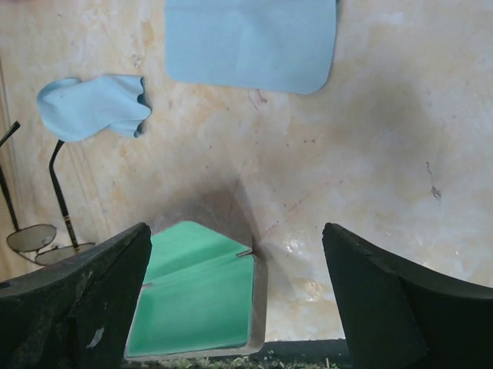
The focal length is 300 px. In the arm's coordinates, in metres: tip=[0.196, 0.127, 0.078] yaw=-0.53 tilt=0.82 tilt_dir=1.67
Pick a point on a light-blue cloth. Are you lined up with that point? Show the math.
Light-blue cloth: pixel (250, 44)
Going straight down, the gripper lands at: (296, 195)
Error right in the image ~ -0.034 m
Error up in the image ~ 0.100 m
Image right, in the arm's axes = (cos(yaw), sin(yaw)) = (cos(-0.53), sin(-0.53)) = (0.863, -0.506)
Image up, in the arm's axes = (-sin(yaw), cos(yaw)) = (0.506, 0.863)
Move = error right * image right + error up * image up = -0.034 * (0.863, -0.506) + 0.100 * (0.506, 0.863) = (0.021, 0.104) m
New position = tip + move = (0.196, 0.127) + (0.021, 0.104) = (0.217, 0.231) m
Length of the move = sqrt(0.021**2 + 0.104**2) = 0.106 m
Lined up (within 0.02 m)? 0.106 >= 0.02, so no
